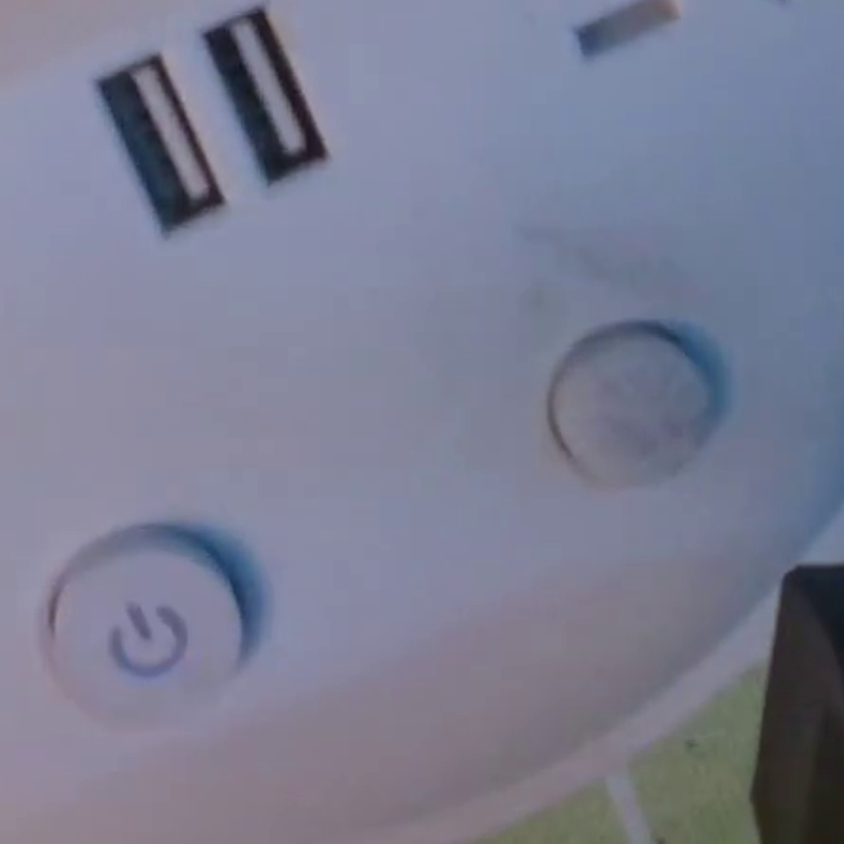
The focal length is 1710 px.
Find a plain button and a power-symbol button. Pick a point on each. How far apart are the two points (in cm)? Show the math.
Plain button: pixel (636, 403), depth: about 13.9 cm
Power-symbol button: pixel (148, 640), depth: about 13.9 cm
Difference in the image plane: about 4.4 cm
Depth difference = 13.9 - 13.9 = 0.0 cm
Total distance = sqrt(difference in the image plane^2 + depth difference^2) = sqrt(4.4^2 + 0.0^2) = 4.4 cm
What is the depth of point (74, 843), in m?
0.146
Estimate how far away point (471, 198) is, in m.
0.135
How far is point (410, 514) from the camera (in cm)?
14.0
